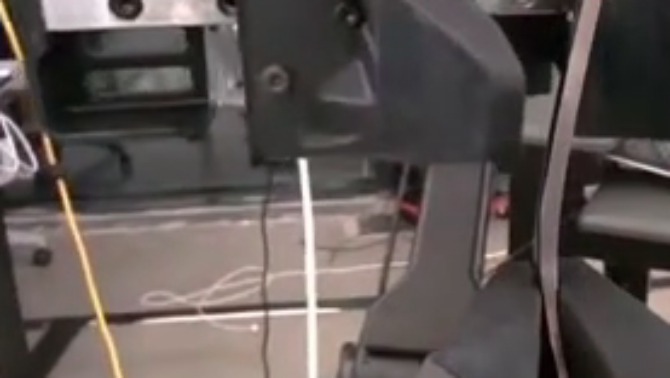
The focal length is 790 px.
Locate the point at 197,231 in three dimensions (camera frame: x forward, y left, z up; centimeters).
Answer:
(304.1, 49.6, -15.4)

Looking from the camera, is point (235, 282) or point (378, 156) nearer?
point (378, 156)

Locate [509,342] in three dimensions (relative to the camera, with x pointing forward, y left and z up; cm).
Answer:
(7.7, -1.7, -1.5)

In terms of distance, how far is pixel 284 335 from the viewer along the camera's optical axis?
2.291 m

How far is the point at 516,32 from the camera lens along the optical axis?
16.6cm

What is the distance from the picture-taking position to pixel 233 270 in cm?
271.0

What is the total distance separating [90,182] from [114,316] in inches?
39.83

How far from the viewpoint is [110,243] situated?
9.738 ft

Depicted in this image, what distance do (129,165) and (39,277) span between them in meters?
0.799

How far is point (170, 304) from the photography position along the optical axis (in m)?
2.524

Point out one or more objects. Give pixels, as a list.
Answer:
- slim black utensil [579, 76]

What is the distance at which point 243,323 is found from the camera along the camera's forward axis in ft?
7.830

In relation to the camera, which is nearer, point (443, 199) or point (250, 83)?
point (250, 83)

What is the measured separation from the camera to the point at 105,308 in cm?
252.1

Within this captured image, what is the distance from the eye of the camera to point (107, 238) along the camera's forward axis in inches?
118.75

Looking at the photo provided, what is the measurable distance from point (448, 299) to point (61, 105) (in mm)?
269

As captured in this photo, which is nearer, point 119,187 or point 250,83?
point 250,83

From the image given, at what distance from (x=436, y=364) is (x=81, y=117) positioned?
4.67 inches
